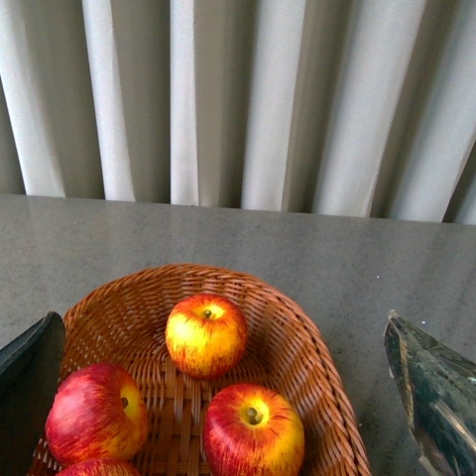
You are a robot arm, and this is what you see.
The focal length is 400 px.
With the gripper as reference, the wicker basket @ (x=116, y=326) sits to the left.
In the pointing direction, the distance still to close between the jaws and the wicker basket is 227 millimetres.
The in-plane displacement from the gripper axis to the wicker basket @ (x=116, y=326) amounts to 77 millimetres left and 203 millimetres down.
